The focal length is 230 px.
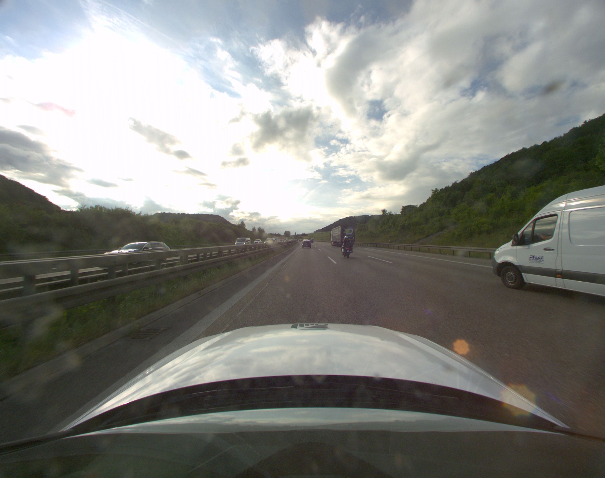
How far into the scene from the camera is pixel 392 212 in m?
73.1

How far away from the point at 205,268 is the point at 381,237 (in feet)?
173

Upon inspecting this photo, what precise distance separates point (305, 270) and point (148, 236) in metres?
33.8

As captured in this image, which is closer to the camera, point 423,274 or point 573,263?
point 573,263

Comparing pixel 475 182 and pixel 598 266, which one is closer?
pixel 598 266

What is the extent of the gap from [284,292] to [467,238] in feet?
86.1

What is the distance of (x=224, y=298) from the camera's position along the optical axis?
5.94 meters

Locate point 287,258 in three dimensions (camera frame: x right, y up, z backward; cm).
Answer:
(-156, -171, -1860)

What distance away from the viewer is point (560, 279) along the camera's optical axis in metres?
5.32

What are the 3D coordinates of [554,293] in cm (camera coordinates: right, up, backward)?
(609, -136, -557)

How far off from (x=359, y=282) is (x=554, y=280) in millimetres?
4860

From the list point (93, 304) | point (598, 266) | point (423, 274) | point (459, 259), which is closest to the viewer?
point (93, 304)

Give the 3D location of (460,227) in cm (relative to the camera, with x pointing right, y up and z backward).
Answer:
(1984, 126, -2922)

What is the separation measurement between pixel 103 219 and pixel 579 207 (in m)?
39.7

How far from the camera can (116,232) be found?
99.4 ft

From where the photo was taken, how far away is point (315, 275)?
9.79 metres

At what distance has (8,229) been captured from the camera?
1801cm

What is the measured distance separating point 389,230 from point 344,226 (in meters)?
25.2

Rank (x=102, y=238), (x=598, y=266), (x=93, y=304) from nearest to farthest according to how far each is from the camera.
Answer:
(x=93, y=304)
(x=598, y=266)
(x=102, y=238)

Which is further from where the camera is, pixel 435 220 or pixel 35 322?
pixel 435 220

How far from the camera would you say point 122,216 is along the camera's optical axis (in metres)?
31.6

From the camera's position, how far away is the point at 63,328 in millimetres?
3213

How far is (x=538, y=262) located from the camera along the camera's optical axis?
583 centimetres
